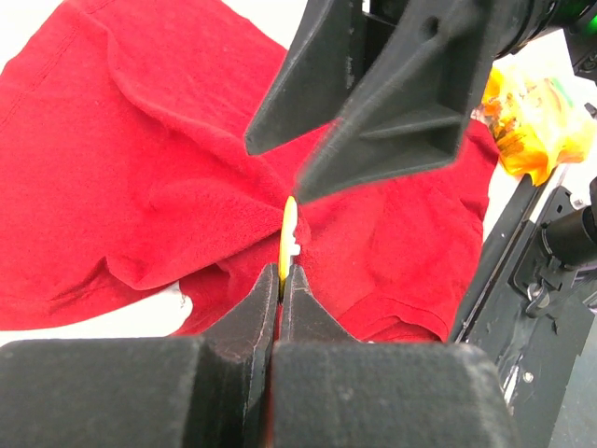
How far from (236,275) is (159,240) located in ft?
0.26

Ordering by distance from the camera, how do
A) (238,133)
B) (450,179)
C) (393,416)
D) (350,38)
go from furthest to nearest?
1. (450,179)
2. (238,133)
3. (350,38)
4. (393,416)

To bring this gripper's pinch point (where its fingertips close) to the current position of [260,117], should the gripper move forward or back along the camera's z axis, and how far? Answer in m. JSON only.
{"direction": "forward", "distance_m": 0.026}

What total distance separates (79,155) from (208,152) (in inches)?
4.75

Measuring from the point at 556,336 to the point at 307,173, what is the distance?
16.77 inches

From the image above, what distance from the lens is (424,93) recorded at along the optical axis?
157mm

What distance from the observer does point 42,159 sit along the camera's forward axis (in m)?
0.34

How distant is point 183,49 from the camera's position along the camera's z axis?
0.43 meters

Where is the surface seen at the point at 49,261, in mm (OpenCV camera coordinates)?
(-211, 28, 304)

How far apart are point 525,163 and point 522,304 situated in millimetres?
189

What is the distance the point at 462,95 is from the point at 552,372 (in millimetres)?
392

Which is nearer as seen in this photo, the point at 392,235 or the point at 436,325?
the point at 436,325

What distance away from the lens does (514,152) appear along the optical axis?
48.5 cm

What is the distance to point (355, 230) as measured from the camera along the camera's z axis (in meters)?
0.38

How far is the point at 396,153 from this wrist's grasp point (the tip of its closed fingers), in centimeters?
7.7

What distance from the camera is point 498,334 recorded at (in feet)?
1.33

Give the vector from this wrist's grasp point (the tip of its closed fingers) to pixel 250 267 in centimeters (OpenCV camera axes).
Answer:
(-4.0, 1.7, 18.4)

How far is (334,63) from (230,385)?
0.17m

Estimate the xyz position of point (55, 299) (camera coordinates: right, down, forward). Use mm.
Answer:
(-199, 57, 293)

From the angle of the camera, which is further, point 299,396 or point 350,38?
point 350,38

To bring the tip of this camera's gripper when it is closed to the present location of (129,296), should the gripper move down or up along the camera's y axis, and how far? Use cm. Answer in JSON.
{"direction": "down", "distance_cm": 4.0}

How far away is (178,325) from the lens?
0.32m

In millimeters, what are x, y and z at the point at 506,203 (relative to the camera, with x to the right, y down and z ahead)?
(275, -33, 483)

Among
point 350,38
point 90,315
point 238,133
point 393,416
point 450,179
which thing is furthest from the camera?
point 450,179

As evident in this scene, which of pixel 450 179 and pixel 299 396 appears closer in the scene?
pixel 299 396

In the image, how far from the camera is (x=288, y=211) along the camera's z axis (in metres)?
0.14

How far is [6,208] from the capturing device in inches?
12.22
